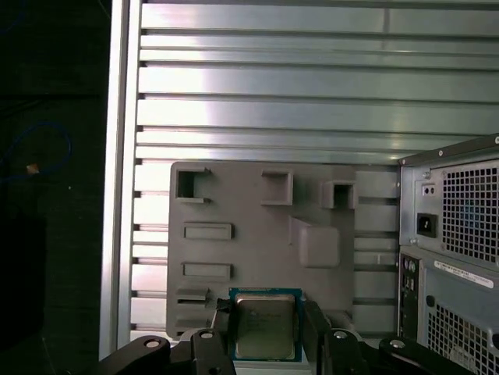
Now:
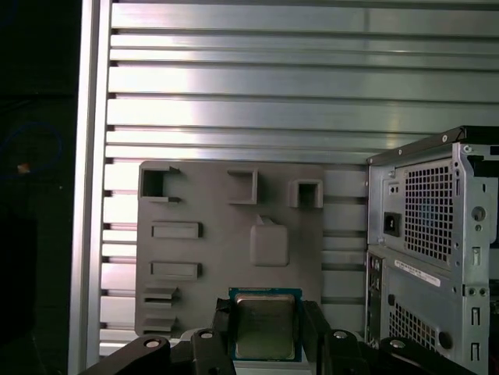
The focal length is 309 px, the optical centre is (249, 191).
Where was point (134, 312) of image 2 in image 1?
[165, 313]
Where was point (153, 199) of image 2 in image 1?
[186, 200]
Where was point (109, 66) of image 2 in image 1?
[139, 66]
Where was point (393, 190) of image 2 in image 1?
[427, 191]
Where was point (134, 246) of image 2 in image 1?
[165, 247]
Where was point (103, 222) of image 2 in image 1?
[133, 223]
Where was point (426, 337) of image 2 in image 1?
[475, 339]
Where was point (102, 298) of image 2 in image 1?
[132, 299]
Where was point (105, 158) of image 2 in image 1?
[135, 158]
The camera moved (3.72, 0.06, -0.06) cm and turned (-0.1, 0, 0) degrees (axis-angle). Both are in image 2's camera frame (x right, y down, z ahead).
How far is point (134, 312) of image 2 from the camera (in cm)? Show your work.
In image 1: (165, 313)
Lens distortion: small
With the camera's turn undone = (165, 313) rotated by (0.1, 0, 0) degrees = (165, 312)
Disparity in x = 165 - 134 = 31 px
Pixels from centre = 165 - 249 = -84 px
Depth = (focal length * move right - pixels from centre * move ahead) / disparity = (309 * 3.72 - (-84) * (-0.06)) / 31 = (1149.48 - 5.04) / 31 = 1144.44 / 31 = 36.9 cm
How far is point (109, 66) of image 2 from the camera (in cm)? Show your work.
In image 1: (139, 66)
Lens distortion: small
With the camera's turn undone = (139, 66) rotated by (0.1, 0, 0) degrees = (139, 65)
Disparity in x = 139 - 109 = 30 px
Pixels from centre = 139 - 249 = -110 px
Depth = (focal length * move right - pixels from centre * move ahead) / disparity = (309 * 3.72 - (-110) * (-0.06)) / 30 = (1149.48 - 6.6) / 30 = 1142.88 / 30 = 38.1 cm
